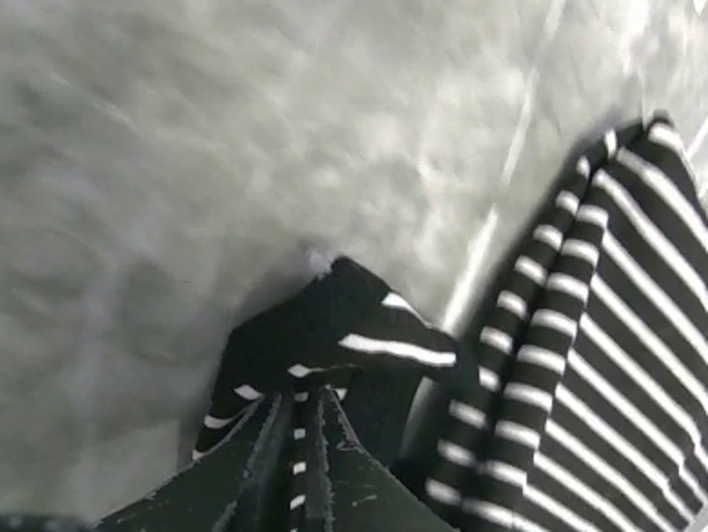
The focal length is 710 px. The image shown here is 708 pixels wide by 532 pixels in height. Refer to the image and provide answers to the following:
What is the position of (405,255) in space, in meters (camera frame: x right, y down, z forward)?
(0.012, -0.002, 0.162)

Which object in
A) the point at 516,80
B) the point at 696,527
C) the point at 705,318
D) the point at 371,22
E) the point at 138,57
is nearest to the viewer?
the point at 138,57

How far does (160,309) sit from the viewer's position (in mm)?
129

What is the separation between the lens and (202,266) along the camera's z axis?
13.1 centimetres

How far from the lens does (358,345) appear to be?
135mm

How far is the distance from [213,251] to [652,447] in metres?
0.18

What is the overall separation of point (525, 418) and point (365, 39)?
0.10 meters

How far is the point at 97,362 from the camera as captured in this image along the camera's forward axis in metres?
0.12

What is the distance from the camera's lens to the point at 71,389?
0.406 ft

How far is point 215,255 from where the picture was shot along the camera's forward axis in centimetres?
13.2

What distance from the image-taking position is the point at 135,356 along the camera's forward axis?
0.13m

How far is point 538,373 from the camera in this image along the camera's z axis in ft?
0.60

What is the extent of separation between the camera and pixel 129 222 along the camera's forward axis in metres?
0.12

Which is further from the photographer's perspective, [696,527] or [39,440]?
[696,527]

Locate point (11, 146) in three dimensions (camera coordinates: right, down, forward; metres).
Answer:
(-0.051, -0.018, 0.104)

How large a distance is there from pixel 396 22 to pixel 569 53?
5.3cm

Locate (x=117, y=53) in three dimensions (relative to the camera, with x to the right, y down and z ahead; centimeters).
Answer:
(-3.6, -3.2, 10.9)

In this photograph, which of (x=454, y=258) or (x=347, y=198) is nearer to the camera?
(x=347, y=198)

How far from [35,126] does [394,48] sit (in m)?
0.07

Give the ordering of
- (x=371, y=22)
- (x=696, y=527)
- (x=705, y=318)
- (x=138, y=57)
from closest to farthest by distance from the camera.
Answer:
(x=138, y=57), (x=371, y=22), (x=705, y=318), (x=696, y=527)

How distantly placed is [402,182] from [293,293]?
0.109ft
